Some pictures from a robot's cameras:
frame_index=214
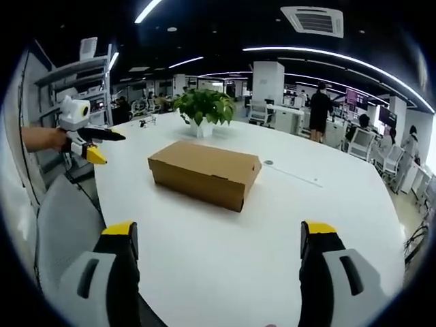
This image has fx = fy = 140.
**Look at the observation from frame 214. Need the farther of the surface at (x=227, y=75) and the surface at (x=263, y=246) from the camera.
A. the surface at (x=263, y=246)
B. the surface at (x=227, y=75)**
B

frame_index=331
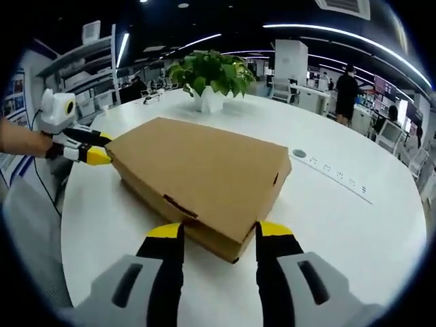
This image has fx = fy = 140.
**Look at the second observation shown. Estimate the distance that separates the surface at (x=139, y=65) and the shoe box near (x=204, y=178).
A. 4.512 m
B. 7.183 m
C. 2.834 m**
B

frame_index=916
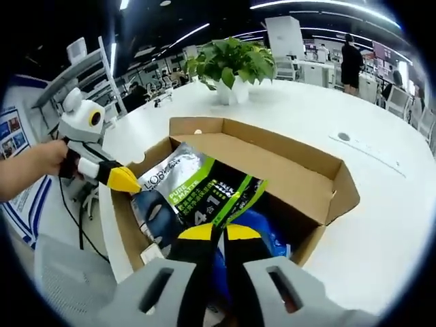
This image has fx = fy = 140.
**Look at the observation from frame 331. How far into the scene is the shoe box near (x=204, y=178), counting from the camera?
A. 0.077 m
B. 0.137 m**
B

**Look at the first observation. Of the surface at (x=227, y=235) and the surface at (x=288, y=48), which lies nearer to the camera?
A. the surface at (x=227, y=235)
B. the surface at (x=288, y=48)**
A

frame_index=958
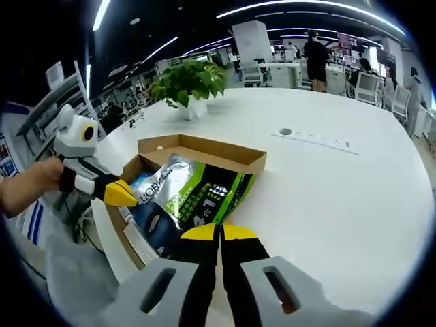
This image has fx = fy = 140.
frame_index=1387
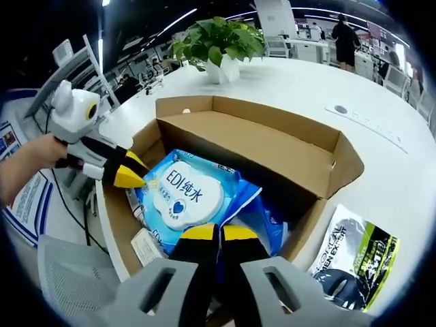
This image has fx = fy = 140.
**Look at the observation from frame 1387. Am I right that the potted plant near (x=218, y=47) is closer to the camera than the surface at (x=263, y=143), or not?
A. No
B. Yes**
A

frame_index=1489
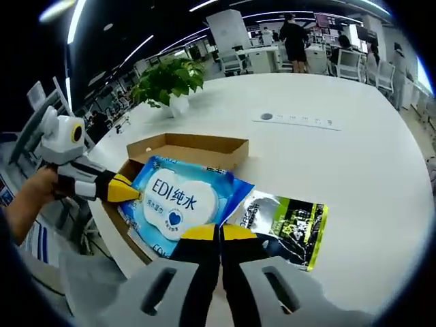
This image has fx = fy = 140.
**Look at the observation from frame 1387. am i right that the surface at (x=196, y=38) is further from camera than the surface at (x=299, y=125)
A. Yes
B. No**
A

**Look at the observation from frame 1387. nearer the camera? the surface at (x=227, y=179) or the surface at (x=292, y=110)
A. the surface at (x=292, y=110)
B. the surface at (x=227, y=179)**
B

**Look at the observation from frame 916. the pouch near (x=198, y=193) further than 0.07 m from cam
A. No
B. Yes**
B

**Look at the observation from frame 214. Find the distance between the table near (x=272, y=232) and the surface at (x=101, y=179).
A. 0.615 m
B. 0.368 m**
A

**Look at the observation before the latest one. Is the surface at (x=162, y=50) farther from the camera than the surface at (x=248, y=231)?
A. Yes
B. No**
A

